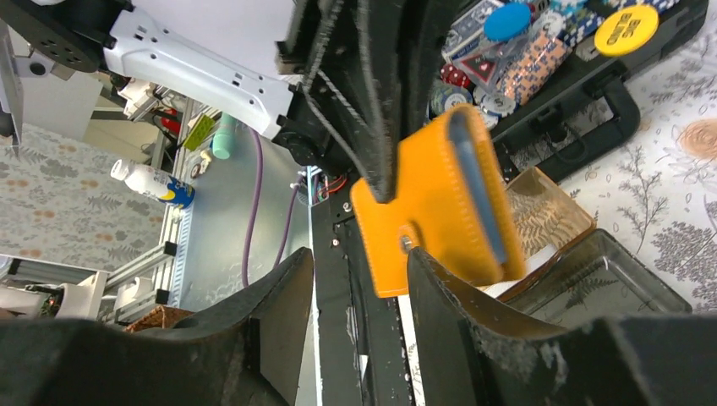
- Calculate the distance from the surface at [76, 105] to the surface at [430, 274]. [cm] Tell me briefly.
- Approximately 270.4 centimeters.
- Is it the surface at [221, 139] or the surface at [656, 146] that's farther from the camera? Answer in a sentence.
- The surface at [221, 139] is more distant.
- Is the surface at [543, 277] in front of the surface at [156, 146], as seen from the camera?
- Yes.
